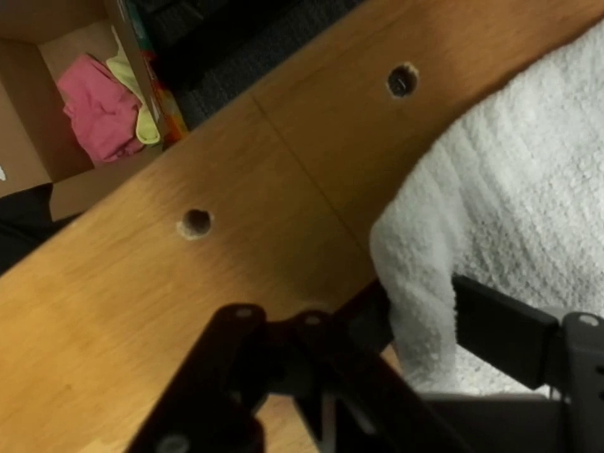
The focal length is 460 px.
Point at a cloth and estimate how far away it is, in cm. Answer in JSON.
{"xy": [103, 106], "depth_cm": 97.5}
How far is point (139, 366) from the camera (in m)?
0.168
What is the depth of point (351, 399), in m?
0.087
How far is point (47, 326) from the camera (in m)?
0.164
